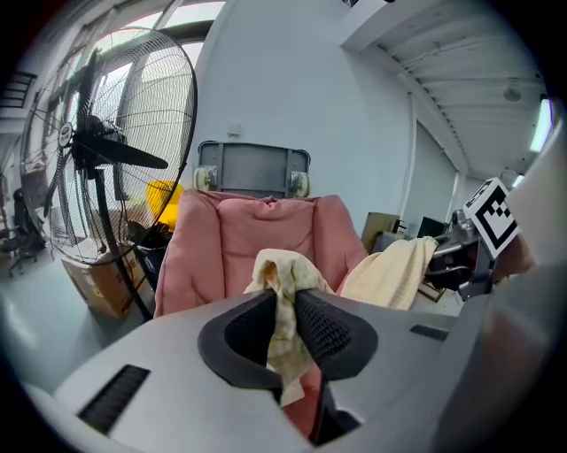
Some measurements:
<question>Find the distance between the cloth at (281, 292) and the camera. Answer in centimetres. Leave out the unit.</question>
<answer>9.6</answer>
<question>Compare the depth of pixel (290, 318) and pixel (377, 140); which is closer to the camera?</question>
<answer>pixel (290, 318)</answer>
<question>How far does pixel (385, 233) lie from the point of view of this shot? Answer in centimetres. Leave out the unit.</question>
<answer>136.0</answer>
